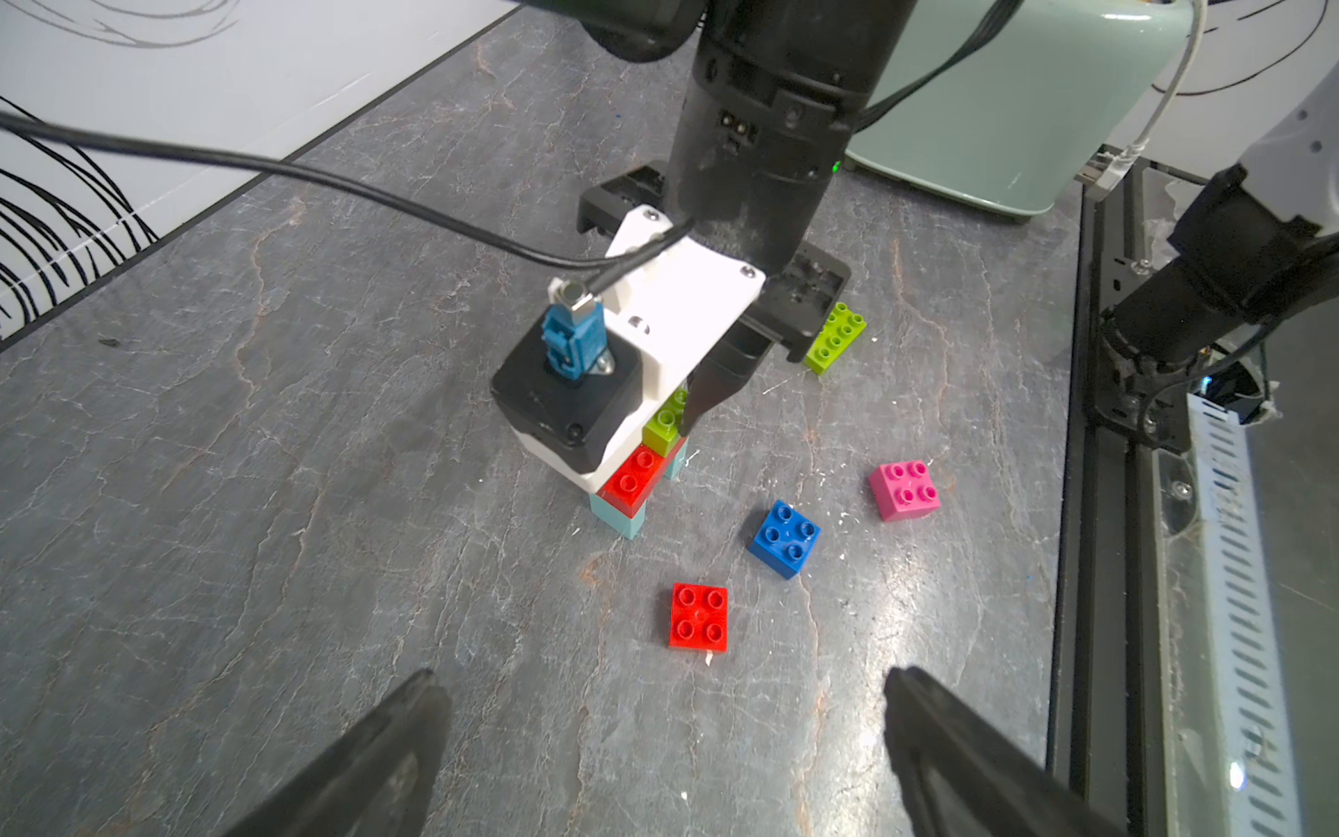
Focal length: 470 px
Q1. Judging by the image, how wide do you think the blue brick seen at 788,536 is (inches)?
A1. 1.2 in

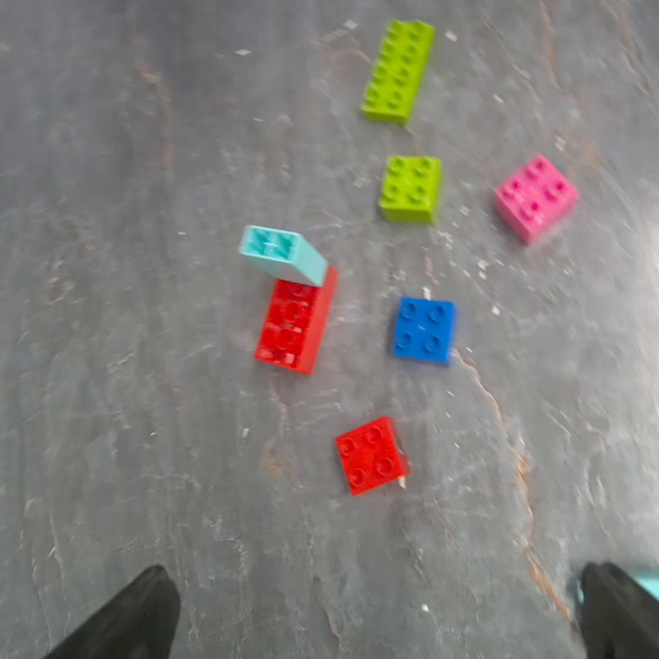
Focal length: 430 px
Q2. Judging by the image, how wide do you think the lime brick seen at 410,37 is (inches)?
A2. 1.3 in

